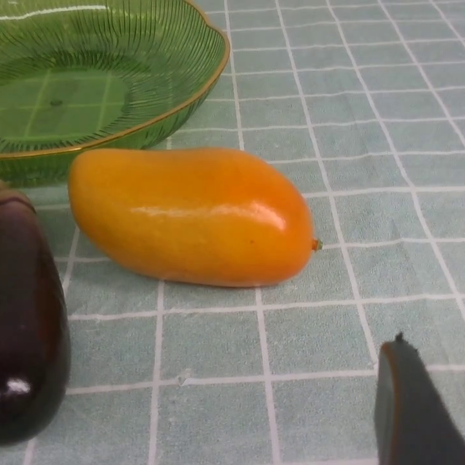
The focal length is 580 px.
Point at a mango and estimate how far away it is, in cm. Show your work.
Position in the image: (191, 217)
Endpoints: (74, 217), (310, 217)
Size in the image = 310 − 74 = 236 px
Physical size ≈ 11.0 cm
Depth = focal length × physical size / size in the image = 580 × 11.0 / 236 = 27.0 cm
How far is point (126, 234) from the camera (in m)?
0.26
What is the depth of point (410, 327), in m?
0.27
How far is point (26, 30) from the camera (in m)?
0.46
